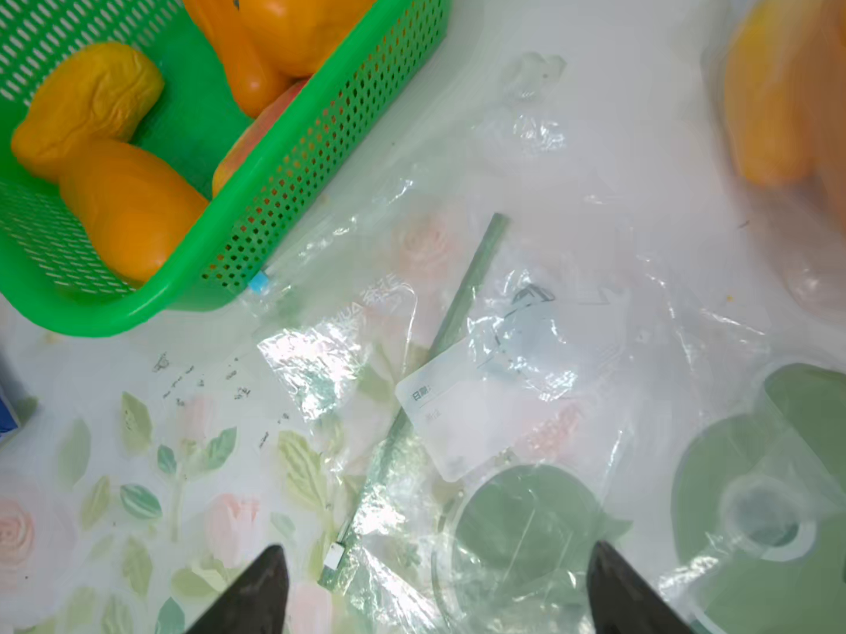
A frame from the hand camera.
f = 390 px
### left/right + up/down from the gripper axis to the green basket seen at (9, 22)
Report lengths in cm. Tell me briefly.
Shift 29.9 cm left and 14.9 cm up.

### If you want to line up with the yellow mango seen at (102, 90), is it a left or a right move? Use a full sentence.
Horizontally, the yellow mango seen at (102, 90) is offset from the gripper to the left.

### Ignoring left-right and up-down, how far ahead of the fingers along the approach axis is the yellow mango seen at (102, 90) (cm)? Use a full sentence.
Moving straight along its axis, the tool tip reaches the level of the yellow mango seen at (102, 90) after 27.2 cm.

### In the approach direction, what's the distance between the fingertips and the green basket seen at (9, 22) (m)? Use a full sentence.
Ignoring sideways offset, the green basket seen at (9, 22) is ahead of the fingertips along the tool axis by 0.269 m.

